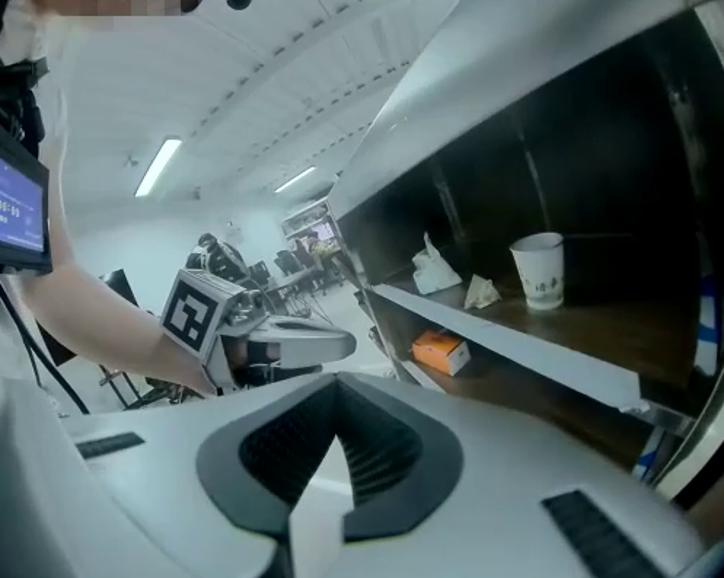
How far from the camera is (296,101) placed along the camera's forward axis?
6.947 feet

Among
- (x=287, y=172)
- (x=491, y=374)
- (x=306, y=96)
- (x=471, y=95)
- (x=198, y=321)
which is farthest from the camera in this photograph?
(x=287, y=172)

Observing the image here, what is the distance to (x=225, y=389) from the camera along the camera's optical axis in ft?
0.590

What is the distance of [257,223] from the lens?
12.822 feet

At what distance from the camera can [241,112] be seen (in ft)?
6.080

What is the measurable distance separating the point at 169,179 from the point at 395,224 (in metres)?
3.698

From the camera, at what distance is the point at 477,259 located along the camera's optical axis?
1.786ft

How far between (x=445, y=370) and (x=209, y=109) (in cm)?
302.7

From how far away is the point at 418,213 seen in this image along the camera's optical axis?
2.389 ft

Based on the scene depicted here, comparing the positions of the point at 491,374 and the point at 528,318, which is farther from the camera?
the point at 491,374

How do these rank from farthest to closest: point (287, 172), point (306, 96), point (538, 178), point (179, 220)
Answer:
point (287, 172) > point (179, 220) > point (306, 96) > point (538, 178)

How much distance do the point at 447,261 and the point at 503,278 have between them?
9.62 inches

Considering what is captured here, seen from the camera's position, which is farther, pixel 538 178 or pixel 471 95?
pixel 538 178

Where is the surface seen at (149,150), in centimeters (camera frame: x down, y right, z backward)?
(-156.5, -249.4, -157.3)

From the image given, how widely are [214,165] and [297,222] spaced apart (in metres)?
1.795

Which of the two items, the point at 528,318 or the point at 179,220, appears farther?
the point at 179,220

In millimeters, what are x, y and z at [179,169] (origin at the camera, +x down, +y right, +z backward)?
(-1677, -2632, -2265)

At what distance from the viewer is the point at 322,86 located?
201.8cm

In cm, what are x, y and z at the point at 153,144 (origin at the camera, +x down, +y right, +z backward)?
(-159.9, -238.6, -153.9)

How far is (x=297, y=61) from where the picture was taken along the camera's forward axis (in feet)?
4.780

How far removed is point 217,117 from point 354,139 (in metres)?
2.598

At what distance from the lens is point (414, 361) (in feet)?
2.415

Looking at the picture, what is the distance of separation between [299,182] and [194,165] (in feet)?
6.751
